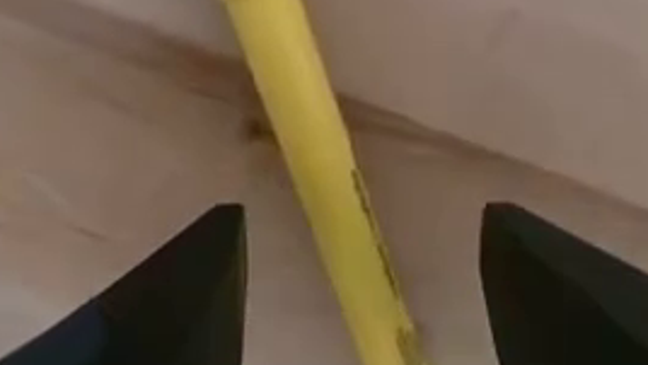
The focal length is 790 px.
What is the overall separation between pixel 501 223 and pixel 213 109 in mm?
46

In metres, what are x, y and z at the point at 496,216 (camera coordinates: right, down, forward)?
(0.022, 0.004, 0.104)

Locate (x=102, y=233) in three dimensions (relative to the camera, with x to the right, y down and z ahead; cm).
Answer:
(-3.5, 0.8, 12.3)

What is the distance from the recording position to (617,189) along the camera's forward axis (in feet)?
0.407

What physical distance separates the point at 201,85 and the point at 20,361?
0.199 feet

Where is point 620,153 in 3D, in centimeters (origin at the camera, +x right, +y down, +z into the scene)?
(4.6, -0.5, 12.2)

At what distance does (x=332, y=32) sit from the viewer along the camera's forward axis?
115mm

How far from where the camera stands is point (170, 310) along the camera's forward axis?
7.4 cm

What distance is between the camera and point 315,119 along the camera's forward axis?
112mm

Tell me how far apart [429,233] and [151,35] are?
53 millimetres

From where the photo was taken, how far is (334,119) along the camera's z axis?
0.113 metres

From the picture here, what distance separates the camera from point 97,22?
114 millimetres

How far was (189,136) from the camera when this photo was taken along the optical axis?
119 millimetres

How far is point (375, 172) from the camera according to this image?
0.400 ft

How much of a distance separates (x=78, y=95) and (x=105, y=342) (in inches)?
2.32

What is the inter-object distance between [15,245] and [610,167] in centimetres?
9.4

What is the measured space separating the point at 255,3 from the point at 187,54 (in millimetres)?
15

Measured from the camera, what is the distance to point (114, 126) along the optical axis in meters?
0.118
